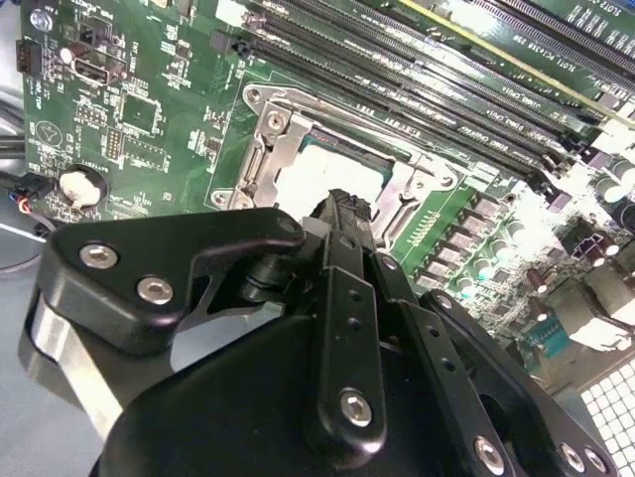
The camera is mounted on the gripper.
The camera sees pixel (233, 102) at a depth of 168 mm.
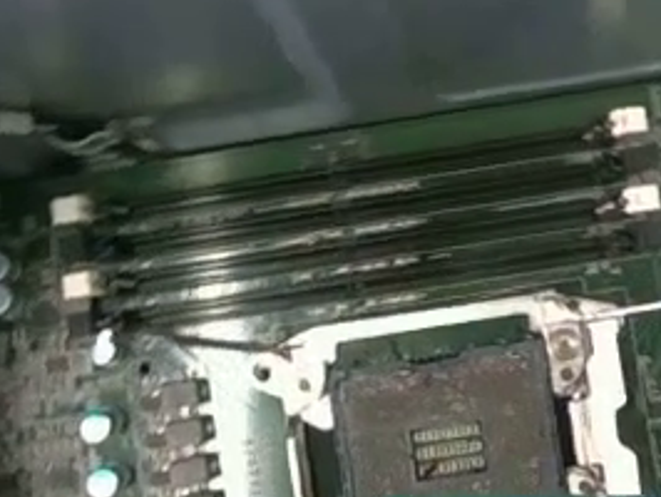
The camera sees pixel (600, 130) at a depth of 259 mm.
